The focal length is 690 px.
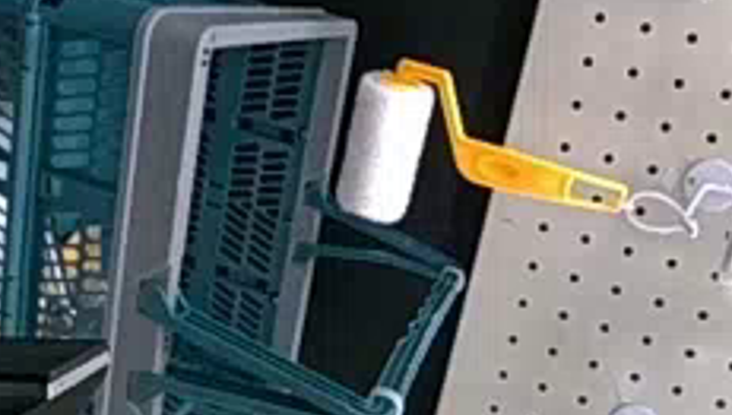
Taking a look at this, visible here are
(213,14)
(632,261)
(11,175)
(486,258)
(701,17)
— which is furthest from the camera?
(486,258)

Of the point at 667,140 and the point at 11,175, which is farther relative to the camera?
the point at 667,140

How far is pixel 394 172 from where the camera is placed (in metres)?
0.39

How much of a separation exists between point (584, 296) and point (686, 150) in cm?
12.1

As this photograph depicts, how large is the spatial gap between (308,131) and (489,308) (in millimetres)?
180

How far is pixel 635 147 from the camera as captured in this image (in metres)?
0.43

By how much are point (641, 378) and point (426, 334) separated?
0.641 ft

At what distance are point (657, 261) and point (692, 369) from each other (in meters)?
0.08

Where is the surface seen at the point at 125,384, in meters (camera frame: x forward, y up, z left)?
(0.339, -0.082, 0.112)

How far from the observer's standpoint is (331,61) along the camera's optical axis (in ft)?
1.54

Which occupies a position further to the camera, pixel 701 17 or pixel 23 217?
pixel 701 17

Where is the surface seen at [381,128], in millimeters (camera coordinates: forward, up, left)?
(373, 44, -9)

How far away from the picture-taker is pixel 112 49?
33.3cm

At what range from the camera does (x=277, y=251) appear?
20.37 inches

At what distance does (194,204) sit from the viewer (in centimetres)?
53.2

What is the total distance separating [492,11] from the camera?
0.47m

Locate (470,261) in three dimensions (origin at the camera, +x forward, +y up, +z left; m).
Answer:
(0.508, -0.039, -0.078)

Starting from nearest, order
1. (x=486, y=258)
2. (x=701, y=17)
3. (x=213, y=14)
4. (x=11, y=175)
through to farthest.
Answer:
(x=213, y=14), (x=11, y=175), (x=701, y=17), (x=486, y=258)

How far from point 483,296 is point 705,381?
160 millimetres

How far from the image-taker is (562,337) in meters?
0.48

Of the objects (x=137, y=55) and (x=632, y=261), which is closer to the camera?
(x=137, y=55)

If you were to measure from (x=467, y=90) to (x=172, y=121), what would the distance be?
0.25 m

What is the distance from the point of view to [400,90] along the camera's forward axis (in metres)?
0.37
